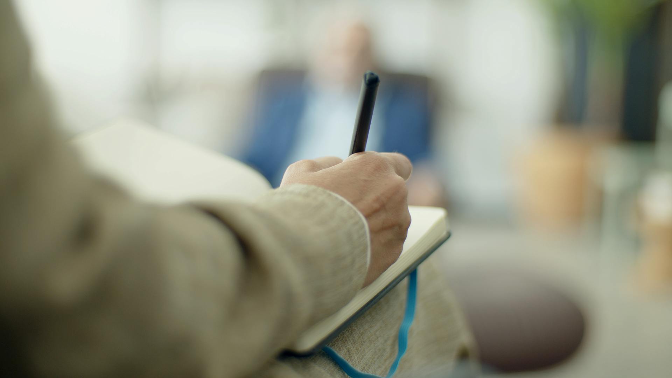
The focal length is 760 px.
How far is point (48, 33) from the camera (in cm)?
243.2
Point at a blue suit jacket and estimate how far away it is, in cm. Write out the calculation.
Pixel: (292, 107)
Endpoints: (252, 124), (431, 112)
Span in the image = sqrt((431 - 252)^2 + (124 - 112)^2) = 179 px
Actual span ≈ 41.5 cm
Depth = focal length * actual span / span in the image = 760 * 41.5 / 179 = 176.2 cm
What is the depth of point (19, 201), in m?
0.426
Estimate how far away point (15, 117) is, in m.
0.428
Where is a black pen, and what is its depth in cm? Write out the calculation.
Pixel: (364, 112)
Endpoints: (355, 153), (372, 72)
Span in the image = sqrt((372 - 355)^2 + (153 - 72)^2) = 83 px
Actual span ≈ 6.6 cm
Depth = focal length * actual span / span in the image = 760 * 6.6 / 83 = 60.4 cm
